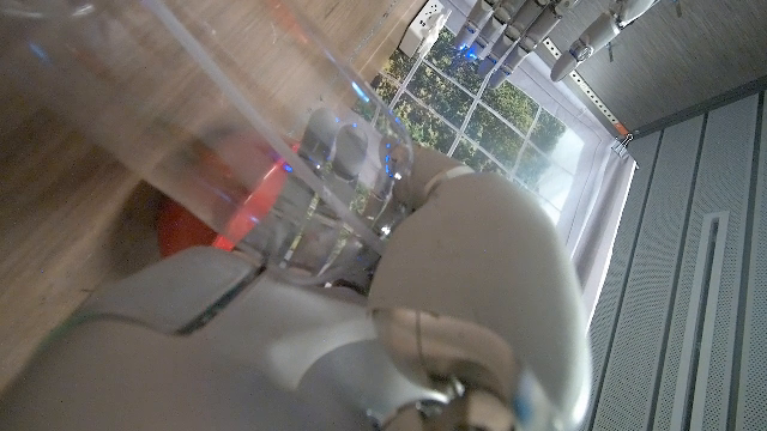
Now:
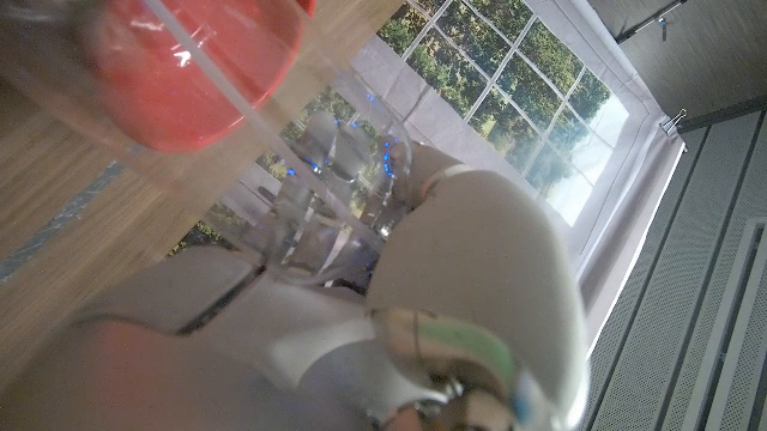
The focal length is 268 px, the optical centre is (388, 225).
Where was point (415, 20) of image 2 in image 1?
[387, 89]
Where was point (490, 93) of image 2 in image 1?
[460, 143]
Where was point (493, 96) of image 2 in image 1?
[462, 145]
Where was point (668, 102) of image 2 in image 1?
[623, 112]
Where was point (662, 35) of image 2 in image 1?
[609, 56]
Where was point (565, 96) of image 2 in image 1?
[526, 135]
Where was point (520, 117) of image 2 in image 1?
[489, 160]
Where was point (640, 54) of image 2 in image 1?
[593, 72]
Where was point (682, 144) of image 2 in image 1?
[633, 162]
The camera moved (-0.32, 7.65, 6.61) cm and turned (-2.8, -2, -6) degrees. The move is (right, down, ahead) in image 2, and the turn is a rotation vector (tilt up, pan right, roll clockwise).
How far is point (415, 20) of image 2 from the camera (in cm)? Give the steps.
Same point in image 1: (387, 89)
Lens distortion: small, but non-square pixels can throw off triangulation
Depth by eye ≈ 62.9 cm
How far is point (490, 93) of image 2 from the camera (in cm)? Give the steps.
Same point in image 1: (460, 143)
Lens distortion: small, but non-square pixels can throw off triangulation
Depth by eye ≈ 66.9 cm
